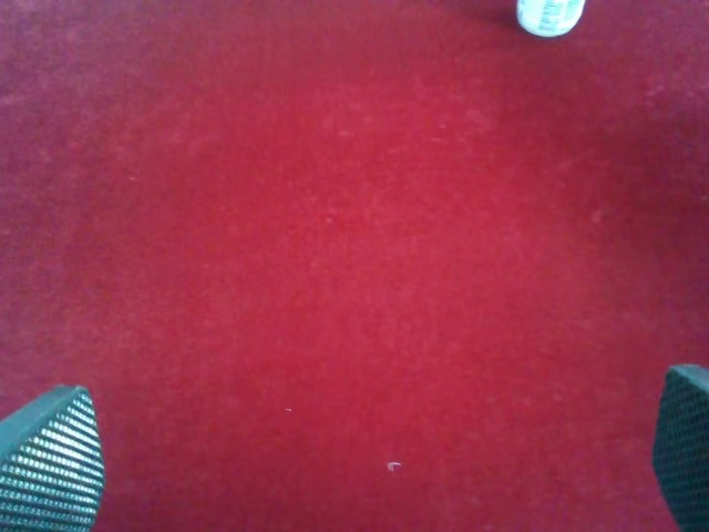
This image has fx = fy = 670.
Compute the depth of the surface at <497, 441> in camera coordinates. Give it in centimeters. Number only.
37.1
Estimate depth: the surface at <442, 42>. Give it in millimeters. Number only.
555
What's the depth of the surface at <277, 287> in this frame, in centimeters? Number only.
42.5
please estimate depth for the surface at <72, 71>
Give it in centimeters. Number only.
53.3
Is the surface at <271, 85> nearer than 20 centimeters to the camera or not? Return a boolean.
False
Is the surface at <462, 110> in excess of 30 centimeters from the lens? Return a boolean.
True
